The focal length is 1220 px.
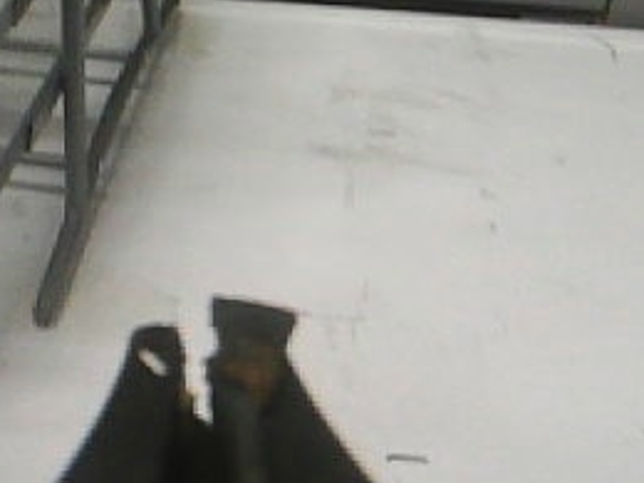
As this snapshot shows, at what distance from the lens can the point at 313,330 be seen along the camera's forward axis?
20.26 inches

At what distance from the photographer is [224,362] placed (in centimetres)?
10.7

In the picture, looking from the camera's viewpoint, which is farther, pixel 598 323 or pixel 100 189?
pixel 100 189

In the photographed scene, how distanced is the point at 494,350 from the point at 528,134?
0.164 meters

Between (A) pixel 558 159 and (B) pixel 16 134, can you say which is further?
(A) pixel 558 159

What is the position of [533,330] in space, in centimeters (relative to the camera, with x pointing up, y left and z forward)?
(-3.5, -8.6, 52.5)

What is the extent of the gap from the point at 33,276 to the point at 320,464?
454mm

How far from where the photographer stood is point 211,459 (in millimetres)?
94

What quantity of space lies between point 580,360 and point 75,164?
0.224m

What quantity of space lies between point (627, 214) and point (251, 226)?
17.6 cm

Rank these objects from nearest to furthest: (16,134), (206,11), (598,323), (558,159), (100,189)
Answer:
(16,134) → (598,323) → (100,189) → (558,159) → (206,11)

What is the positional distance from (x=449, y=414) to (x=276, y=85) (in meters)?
0.243

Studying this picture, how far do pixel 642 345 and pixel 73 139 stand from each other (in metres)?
0.250

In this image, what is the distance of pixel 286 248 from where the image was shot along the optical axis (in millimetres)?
555

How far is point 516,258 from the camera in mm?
562

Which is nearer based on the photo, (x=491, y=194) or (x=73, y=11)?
(x=73, y=11)

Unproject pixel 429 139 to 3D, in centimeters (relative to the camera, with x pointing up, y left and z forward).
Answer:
(5.2, -5.5, 63.0)

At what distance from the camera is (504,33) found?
2.368 ft

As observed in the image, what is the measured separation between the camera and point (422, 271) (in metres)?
0.550

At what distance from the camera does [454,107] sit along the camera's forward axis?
0.657 meters

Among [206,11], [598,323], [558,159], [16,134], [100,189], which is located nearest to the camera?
[16,134]

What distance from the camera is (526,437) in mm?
479

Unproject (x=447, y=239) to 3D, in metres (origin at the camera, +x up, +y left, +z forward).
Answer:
(0.002, -0.056, 0.570)
